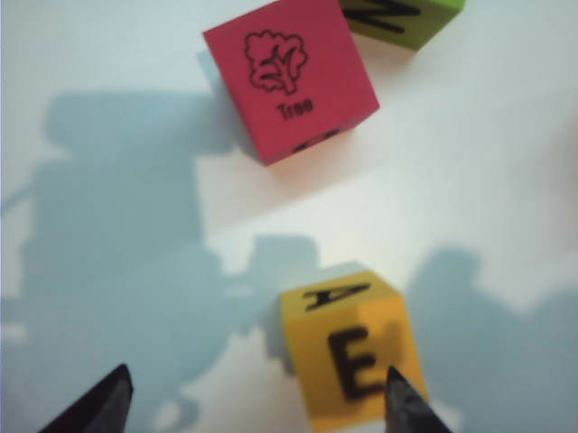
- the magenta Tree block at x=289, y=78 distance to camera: 6.0 inches.
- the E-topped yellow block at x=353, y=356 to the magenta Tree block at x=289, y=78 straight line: 4.4 inches.
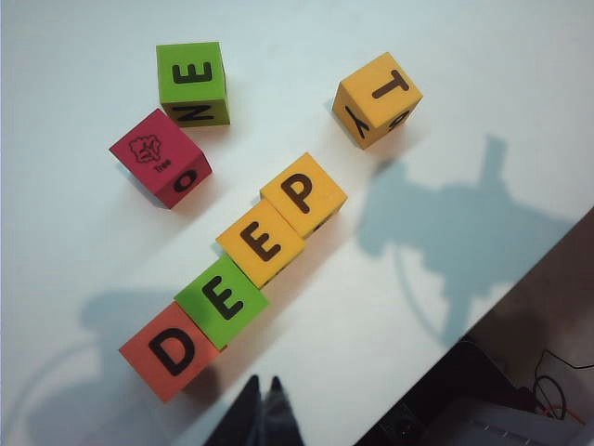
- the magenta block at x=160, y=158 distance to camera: 12.8 inches.
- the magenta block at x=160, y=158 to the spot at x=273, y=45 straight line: 6.5 inches.
